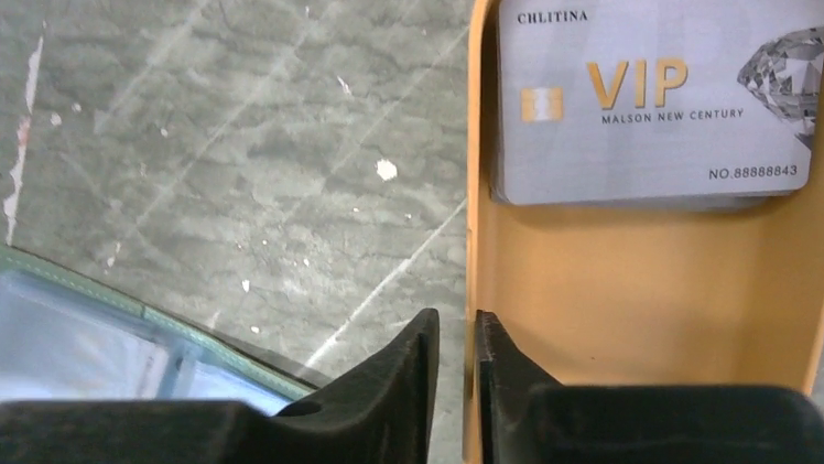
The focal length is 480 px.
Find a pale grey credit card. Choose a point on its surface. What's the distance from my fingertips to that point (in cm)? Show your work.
Where the fingertips would meet: pixel (456, 322), depth ≈ 14.9 cm
Pale grey credit card: pixel (659, 94), depth ≈ 12.7 cm
Forward = object depth − fingertip depth = 12.7 − 14.9 = -2.2 cm
Right of the fingertips ≈ 5.5 cm
Down from the fingertips ≈ -6.3 cm
Distance = √(forward² + right² + down²) = √((-2.2)² + 5.5² + (-6.3)²) = 8.6 cm
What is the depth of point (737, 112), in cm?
12.9
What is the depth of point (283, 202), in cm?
16.7
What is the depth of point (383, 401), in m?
0.08
